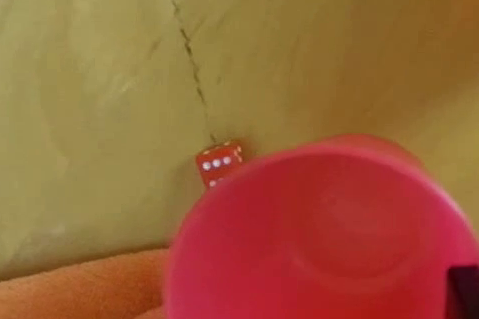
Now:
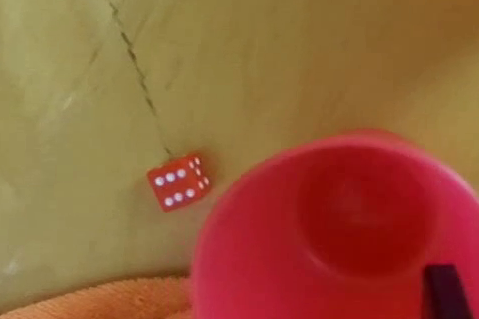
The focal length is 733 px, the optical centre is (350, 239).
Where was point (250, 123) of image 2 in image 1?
[289, 120]
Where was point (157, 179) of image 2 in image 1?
[205, 163]
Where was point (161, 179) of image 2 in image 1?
[208, 164]
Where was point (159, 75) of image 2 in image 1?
[211, 70]
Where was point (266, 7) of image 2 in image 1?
[313, 19]
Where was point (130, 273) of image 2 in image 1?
[167, 243]
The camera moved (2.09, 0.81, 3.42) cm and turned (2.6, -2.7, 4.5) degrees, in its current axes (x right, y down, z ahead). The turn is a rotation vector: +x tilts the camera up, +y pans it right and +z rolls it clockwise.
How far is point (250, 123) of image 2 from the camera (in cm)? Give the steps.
Match in image 1: (289, 120)
Lens distortion: small
With the camera's turn undone = (289, 120) rotated by (-2.6, 2.7, -4.5) degrees = (316, 158)
Shift in x = 316 - 250 = 66 px
Pixels from centre = 316 - 350 = -34 px
Depth = (focal length * move right - pixels from centre * move ahead) / shift = (733 * 2.09 - (-34) * 3.42) / 66 = (1531.97 - (-116.28)) / 66 = 1648.25 / 66 = 25.0 cm
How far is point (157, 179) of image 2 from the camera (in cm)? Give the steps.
Match in image 1: (205, 163)
Lens distortion: small
With the camera's turn undone = (205, 163) rotated by (-2.6, 2.7, -4.5) degrees = (237, 207)
Shift in x = 237 - 157 = 80 px
Pixels from centre = 237 - 350 = -113 px
Depth = (focal length * move right - pixels from centre * move ahead) / shift = (733 * 2.09 - (-113) * 3.42) / 80 = (1531.97 - (-386.46)) / 80 = 1918.43 / 80 = 24.0 cm
